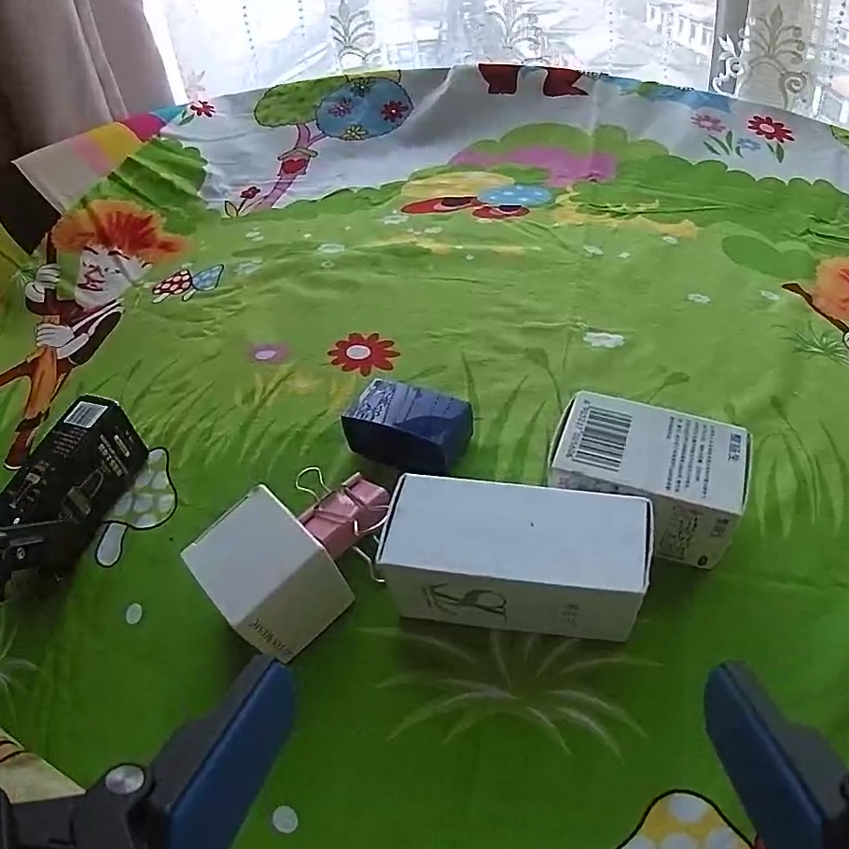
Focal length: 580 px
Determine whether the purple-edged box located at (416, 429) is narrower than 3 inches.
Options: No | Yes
Yes

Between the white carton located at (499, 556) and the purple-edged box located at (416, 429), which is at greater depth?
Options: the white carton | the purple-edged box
the purple-edged box

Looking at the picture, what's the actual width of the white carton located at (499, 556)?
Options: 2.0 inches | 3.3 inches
2.0 inches

